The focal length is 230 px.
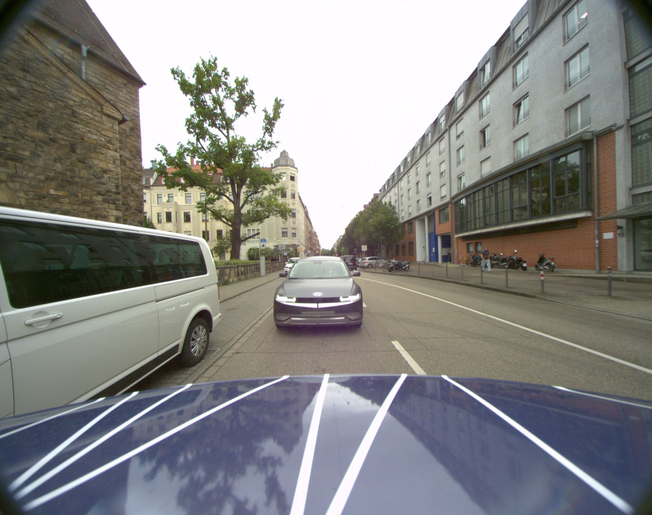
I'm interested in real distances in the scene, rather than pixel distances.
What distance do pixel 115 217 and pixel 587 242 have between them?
22222mm

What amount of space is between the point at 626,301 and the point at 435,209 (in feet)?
78.6

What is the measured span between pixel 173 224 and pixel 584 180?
170ft

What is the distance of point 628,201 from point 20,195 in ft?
76.1

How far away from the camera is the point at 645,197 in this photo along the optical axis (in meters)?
10.4

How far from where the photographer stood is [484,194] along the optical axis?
18961mm

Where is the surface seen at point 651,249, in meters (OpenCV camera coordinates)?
(15.49, -0.53, 10.94)

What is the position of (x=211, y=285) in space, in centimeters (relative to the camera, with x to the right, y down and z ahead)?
(-199, 44, 393)

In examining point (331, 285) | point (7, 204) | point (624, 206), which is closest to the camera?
point (331, 285)

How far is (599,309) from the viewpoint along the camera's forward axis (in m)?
6.59

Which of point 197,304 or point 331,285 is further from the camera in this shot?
point 331,285

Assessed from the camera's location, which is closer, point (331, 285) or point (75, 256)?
point (75, 256)

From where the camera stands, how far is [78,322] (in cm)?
181

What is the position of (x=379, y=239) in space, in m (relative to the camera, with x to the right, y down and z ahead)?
(10.05, -3.97, 43.93)

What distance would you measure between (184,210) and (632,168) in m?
52.6

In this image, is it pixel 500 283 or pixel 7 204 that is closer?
pixel 7 204

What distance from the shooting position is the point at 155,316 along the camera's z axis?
260 centimetres

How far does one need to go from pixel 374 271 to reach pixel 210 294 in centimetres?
2090

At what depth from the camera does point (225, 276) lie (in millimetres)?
13151

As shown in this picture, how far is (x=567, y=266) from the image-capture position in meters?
13.5

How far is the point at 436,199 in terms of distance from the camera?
29110 mm

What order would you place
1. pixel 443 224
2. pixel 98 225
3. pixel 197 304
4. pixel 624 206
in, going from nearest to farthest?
pixel 197 304 → pixel 98 225 → pixel 624 206 → pixel 443 224

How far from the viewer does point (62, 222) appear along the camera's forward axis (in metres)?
7.08
